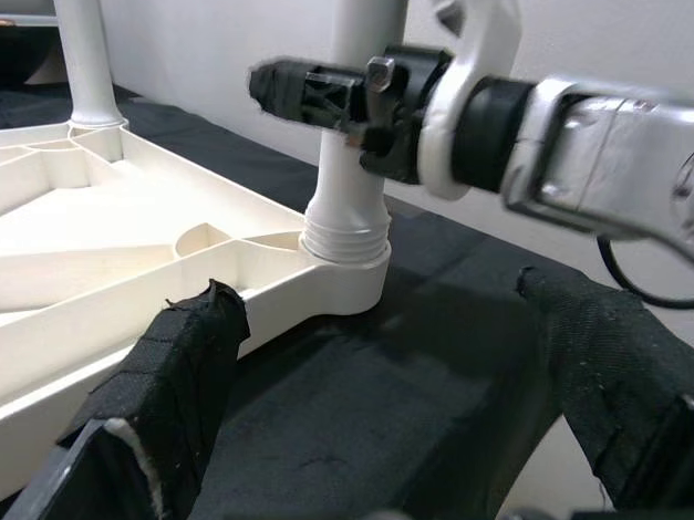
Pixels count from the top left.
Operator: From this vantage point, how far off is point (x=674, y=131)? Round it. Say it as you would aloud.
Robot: thirteen centimetres
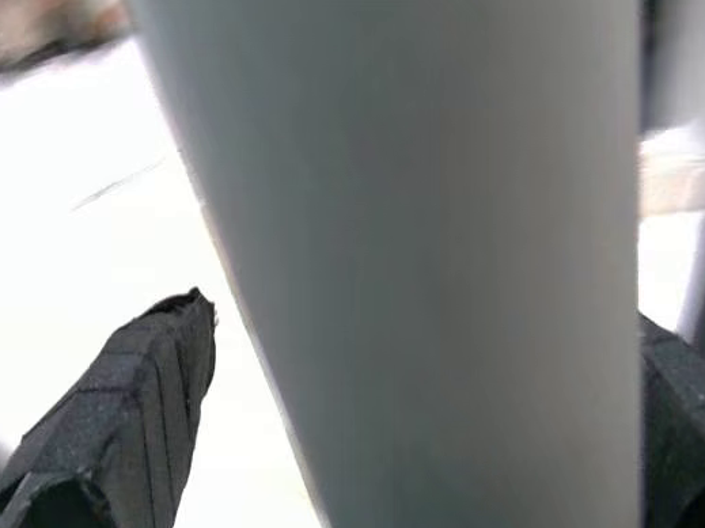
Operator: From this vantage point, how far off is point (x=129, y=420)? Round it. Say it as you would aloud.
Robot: six centimetres
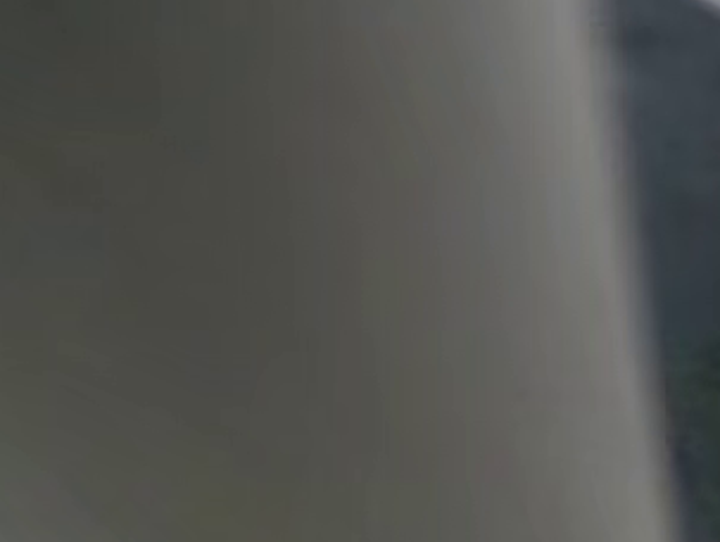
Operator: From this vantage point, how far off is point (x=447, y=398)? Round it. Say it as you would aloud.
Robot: five centimetres
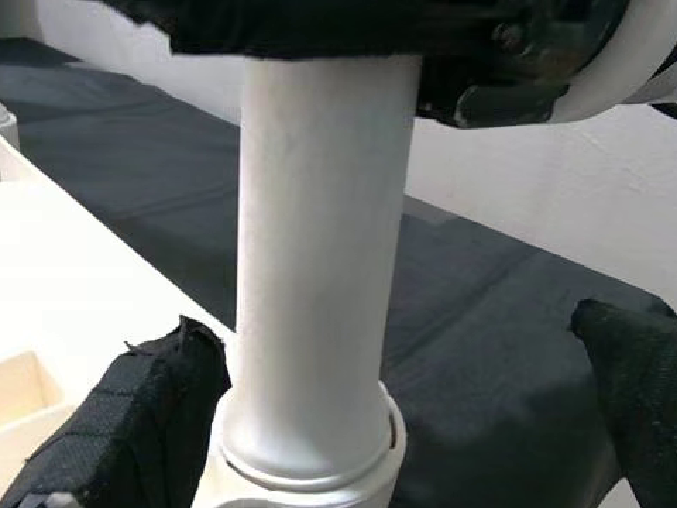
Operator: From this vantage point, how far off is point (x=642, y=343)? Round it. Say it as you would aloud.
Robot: eight centimetres
